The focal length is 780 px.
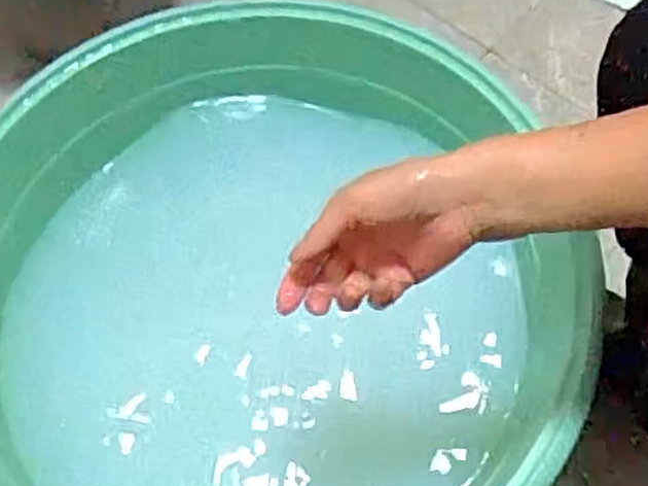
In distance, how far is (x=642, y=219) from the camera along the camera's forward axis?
0.448 m

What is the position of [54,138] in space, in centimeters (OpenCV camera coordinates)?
(-32.0, -12.4, 92.3)

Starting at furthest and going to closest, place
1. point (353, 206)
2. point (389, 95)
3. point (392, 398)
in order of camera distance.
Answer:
point (389, 95) → point (392, 398) → point (353, 206)

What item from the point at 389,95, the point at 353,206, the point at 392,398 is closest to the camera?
the point at 353,206

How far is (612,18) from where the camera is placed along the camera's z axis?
1113mm

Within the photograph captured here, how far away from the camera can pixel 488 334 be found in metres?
0.853

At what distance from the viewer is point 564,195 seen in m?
0.450

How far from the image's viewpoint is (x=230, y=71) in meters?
0.950

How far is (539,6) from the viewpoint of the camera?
1153 millimetres

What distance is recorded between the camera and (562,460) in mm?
674

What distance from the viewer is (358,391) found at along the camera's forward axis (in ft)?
2.813

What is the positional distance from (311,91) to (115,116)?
243 mm

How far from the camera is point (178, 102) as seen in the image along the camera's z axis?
97.1cm

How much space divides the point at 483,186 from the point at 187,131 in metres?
0.621

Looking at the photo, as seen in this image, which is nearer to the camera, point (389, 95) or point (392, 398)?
point (392, 398)

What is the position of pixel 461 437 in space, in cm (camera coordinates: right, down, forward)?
(14.6, 20.6, 83.3)

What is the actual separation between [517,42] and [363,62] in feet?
0.986

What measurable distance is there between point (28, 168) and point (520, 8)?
727 mm

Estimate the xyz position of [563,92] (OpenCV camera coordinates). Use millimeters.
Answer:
(329, -207, 1076)

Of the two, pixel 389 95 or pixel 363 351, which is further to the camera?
pixel 389 95

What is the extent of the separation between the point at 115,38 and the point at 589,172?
60.5cm

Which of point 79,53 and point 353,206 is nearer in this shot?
point 353,206

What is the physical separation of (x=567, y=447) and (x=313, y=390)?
291 mm
